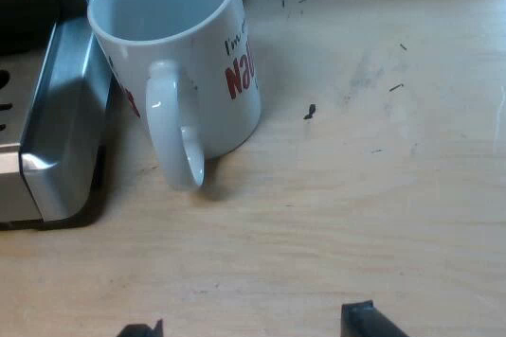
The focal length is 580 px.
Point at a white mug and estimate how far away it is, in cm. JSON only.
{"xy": [185, 68], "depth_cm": 29.4}
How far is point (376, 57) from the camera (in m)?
0.38
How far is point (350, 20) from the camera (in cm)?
40.1
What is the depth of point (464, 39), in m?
0.37
